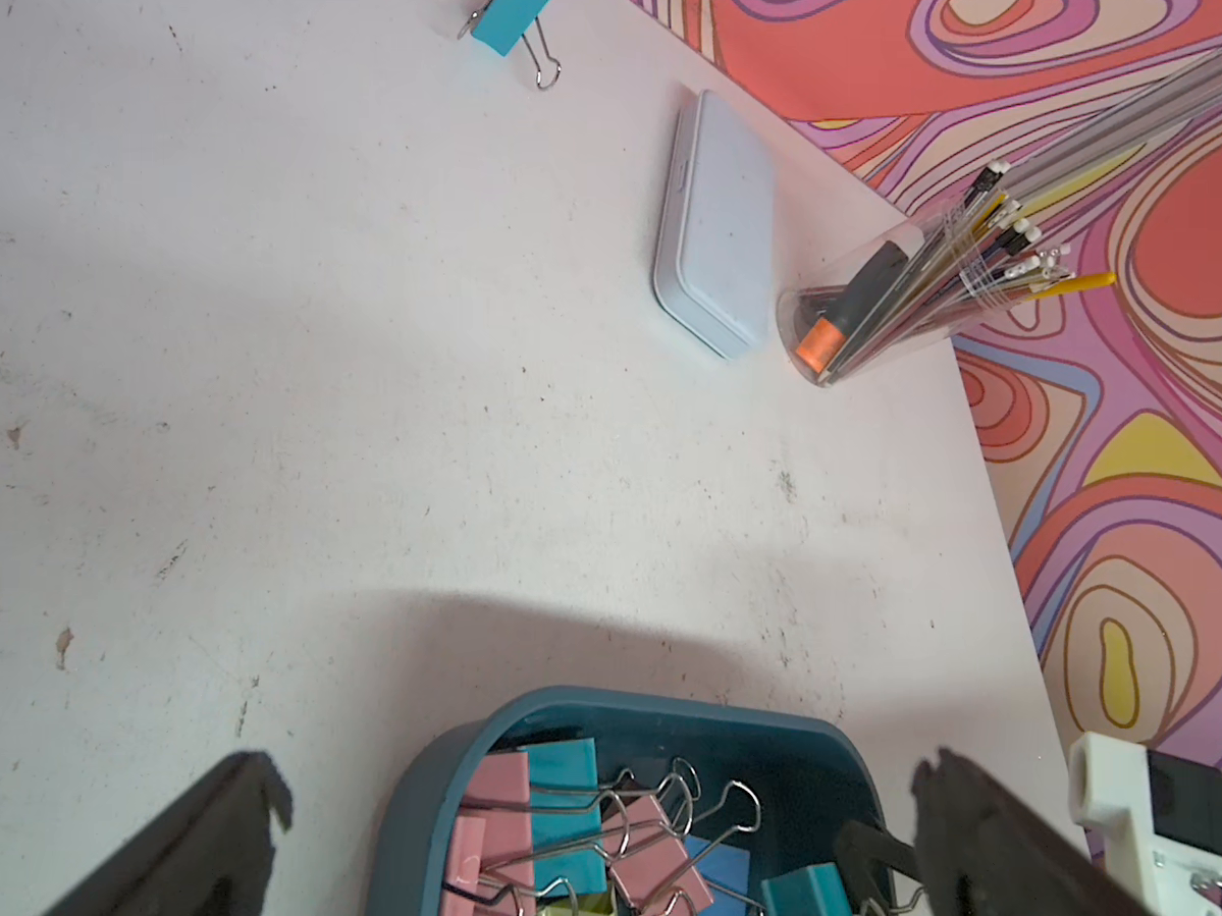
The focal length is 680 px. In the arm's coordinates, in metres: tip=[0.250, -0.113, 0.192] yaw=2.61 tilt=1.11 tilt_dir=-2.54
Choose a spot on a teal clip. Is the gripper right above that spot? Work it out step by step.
Teal clip: at (501, 21)
Where the gripper would land: (226, 790)
Error right in the image ≈ 0.060 m
Error up in the image ≈ 0.375 m
Image right, in the arm's axes = (cos(yaw), sin(yaw)) = (cos(2.61), sin(2.61)) = (-0.862, 0.507)
Image up, in the arm's axes = (-sin(yaw), cos(yaw)) = (-0.507, -0.862)
Move = error right · image right + error up · image up = 0.060 · (-0.862, 0.507) + 0.375 · (-0.507, -0.862) = (-0.242, -0.293) m
New position = tip + move = (0.250, -0.113) + (-0.242, -0.293) = (0.008, -0.406) m
Length of the move = √((-0.242)² + (-0.293)²) = 0.380 m
Lined up (within 0.02 m)? 0.380 ≥ 0.02, so no
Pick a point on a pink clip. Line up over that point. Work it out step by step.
Pink clip: at (468, 862)
Where the gripper would land: (226, 790)
Error right in the image ≈ 0.074 m
Error up in the image ≈ -0.021 m
Image right, in the arm's axes = (cos(yaw), sin(yaw)) = (cos(2.61), sin(2.61)) = (-0.862, 0.507)
Image up, in the arm's axes = (-sin(yaw), cos(yaw)) = (-0.507, -0.862)
Move = error right · image right + error up · image up = 0.074 · (-0.862, 0.507) + (-0.021) · (-0.507, -0.862) = (-0.053, 0.056) m
New position = tip + move = (0.250, -0.113) + (-0.053, 0.056) = (0.197, -0.057) m
Length of the move = √((-0.053)² + 0.056²) = 0.077 m
Already lined up (within 0.02 m)? 0.077 ≥ 0.02, so no
